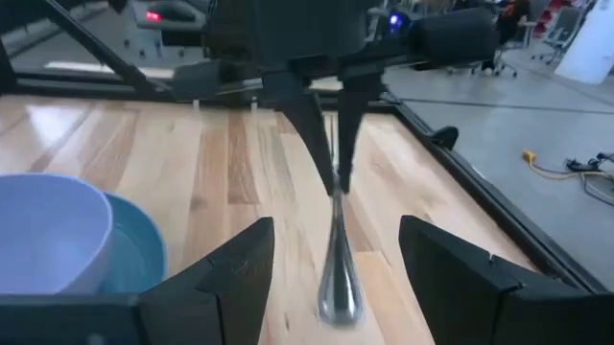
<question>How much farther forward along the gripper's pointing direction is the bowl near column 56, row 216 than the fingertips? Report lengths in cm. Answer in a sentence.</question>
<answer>The gripper's remaining advance to be level with the bowl near column 56, row 216 is 13.7 centimetres.</answer>
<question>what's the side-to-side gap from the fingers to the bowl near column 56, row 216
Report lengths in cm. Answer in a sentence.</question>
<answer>The lateral move that lines the hand up with the bowl near column 56, row 216 is 22.5 centimetres to the left.</answer>
